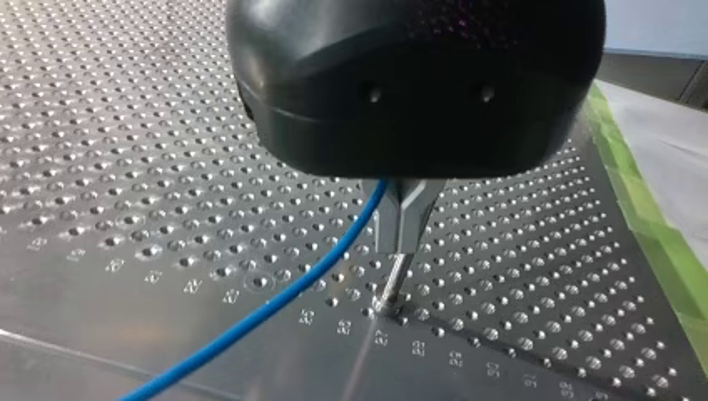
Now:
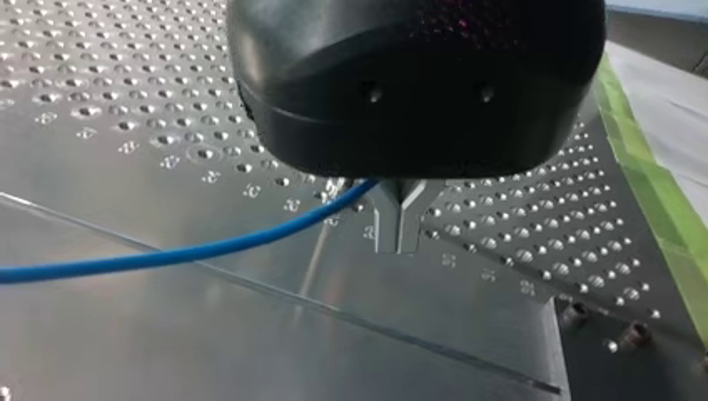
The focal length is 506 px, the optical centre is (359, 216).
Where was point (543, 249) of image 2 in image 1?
[575, 343]
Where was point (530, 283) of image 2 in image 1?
[568, 384]
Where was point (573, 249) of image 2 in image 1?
[602, 339]
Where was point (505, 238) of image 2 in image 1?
[539, 335]
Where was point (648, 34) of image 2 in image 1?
[642, 69]
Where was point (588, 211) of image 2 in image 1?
[610, 291]
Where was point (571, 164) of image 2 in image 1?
[588, 238]
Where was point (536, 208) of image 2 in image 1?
[563, 295]
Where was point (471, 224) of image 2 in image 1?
[507, 324]
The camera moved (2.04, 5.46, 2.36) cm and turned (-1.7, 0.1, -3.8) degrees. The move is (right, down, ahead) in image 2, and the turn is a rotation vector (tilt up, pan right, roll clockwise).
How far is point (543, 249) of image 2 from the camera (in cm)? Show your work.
Match in image 1: (575, 343)
Lens distortion: small
Without the rotation = (575, 343) rotated by (1.7, -0.1, 3.8) degrees = (564, 341)
Shift in y = 341 - 249 = 92 px
Pixels from centre = 341 - 216 = 125 px
Depth = (focal length * move down - pixels from centre * move ahead) / shift = (506 * 5.46 - 125 * 2.36) / 92 = (2762.76 - 295) / 92 = 2467.76 / 92 = 26.8 cm
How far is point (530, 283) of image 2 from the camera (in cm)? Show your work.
Match in image 1: (568, 384)
Lens distortion: small
Without the rotation = (568, 384) rotated by (1.7, -0.1, 3.8) degrees = (554, 381)
Shift in y = 381 - 283 = 98 px
Pixels from centre = 381 - 216 = 165 px
Depth = (focal length * move down - pixels from centre * move ahead) / shift = (506 * 5.46 - 165 * 2.36) / 98 = (2762.76 - 389.4) / 98 = 2373.36 / 98 = 24.2 cm
